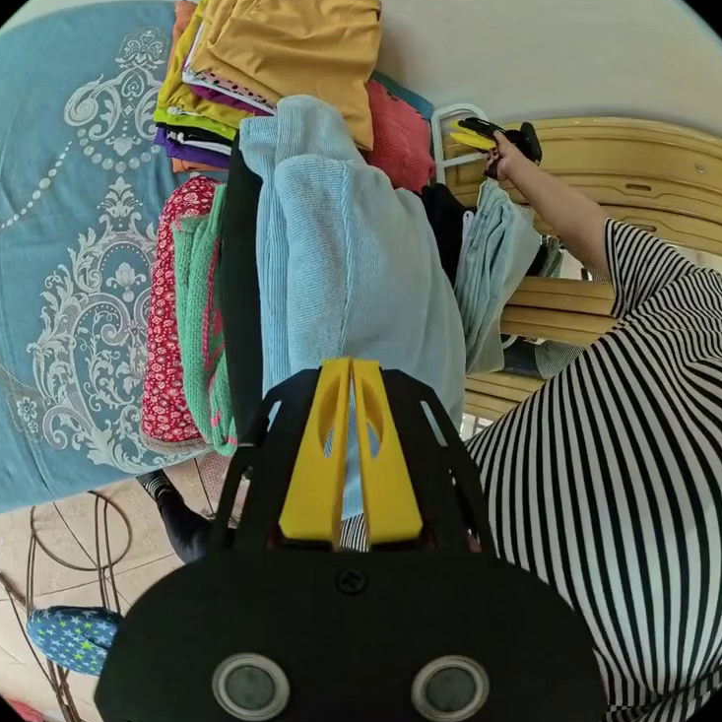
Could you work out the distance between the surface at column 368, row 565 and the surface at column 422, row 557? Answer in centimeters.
1.2 cm
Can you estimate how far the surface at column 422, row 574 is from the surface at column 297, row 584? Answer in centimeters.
2.6 cm
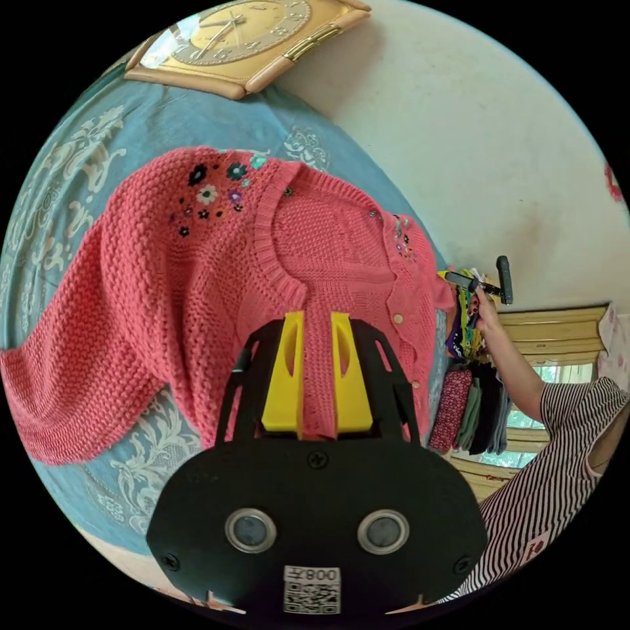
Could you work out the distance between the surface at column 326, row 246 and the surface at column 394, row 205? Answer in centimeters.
35.4 cm
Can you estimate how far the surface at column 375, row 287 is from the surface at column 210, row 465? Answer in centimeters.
36.5 cm
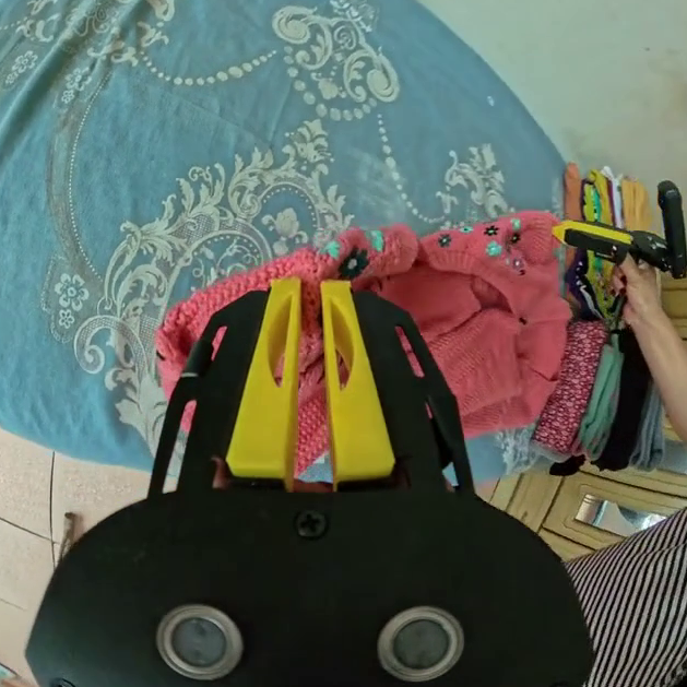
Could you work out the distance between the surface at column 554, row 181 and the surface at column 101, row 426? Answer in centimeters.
119.6 cm
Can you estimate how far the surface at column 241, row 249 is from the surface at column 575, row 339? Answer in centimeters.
90.0 cm
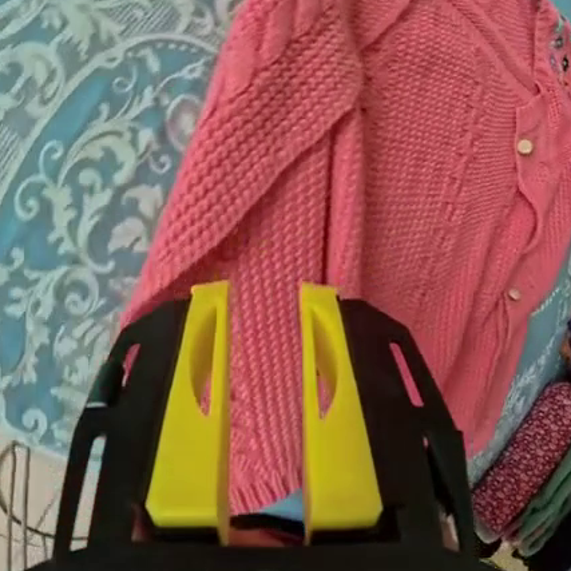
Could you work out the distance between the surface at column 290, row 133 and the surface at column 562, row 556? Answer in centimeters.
93.3 cm
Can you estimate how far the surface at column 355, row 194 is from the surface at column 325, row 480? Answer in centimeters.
24.0 cm
